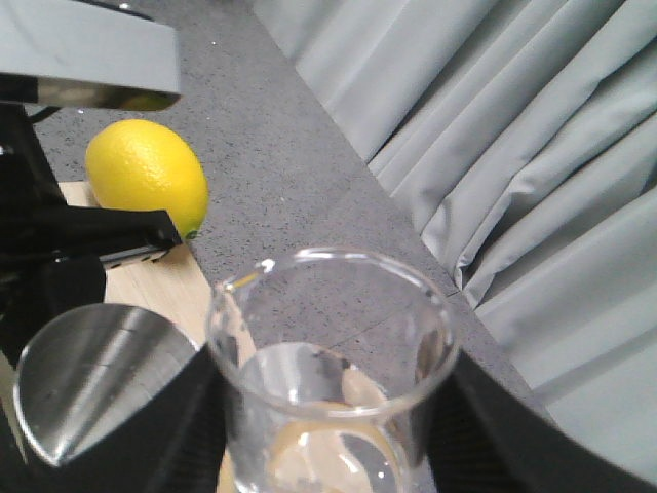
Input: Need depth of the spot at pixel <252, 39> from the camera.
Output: Approximately 0.698 meters.
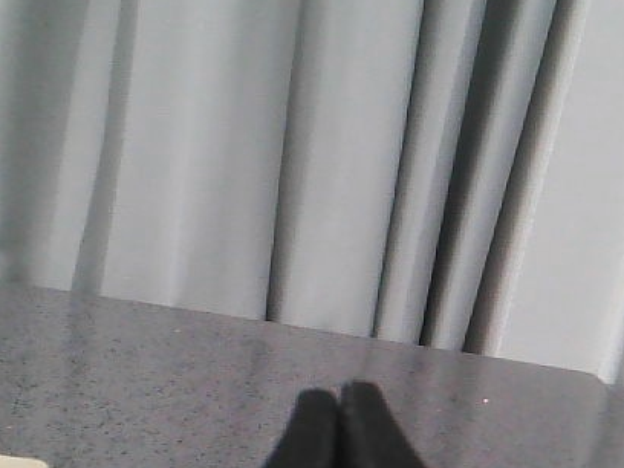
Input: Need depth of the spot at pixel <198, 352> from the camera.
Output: Approximately 0.641 meters.
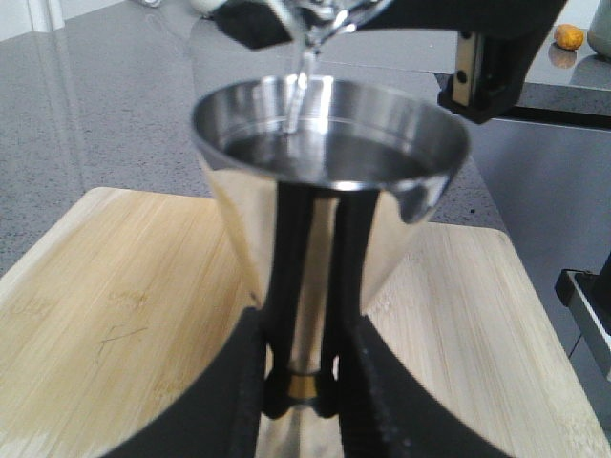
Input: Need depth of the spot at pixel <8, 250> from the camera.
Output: Approximately 0.288 meters.
